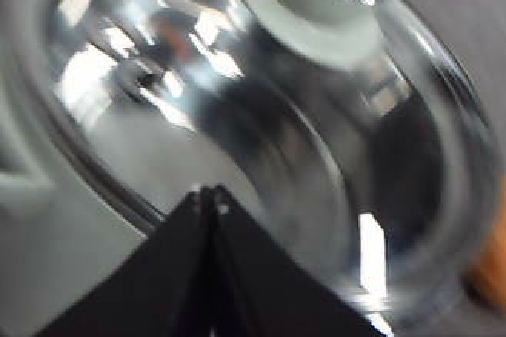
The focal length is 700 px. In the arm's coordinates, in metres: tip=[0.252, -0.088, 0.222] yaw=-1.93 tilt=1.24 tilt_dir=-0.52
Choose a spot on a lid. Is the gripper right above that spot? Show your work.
Lid: pixel (228, 99)
Going straight down, the gripper lands: below the picture
Gap right in the picture ~ 0.090 m
Gap up in the picture ~ 0.228 m
Picture right, in the arm's axes = (cos(yaw), sin(yaw)) = (cos(-1.93), sin(-1.93)) = (-0.352, -0.936)
Picture up, in the arm's axes = (-sin(yaw), cos(yaw)) = (0.936, -0.352)
Move = gap right * picture right + gap up * picture up = 0.090 * (-0.352, -0.936) + 0.228 * (0.936, -0.352) = (0.182, -0.164) m
Target = tip + move = (0.252, -0.088) + (0.182, -0.164) = (0.434, -0.252) m
Length of the move = sqrt(0.182**2 + (-0.164)**2) = 0.245 m
Lined up (within 0.02 m)? 0.245 >= 0.02, so no
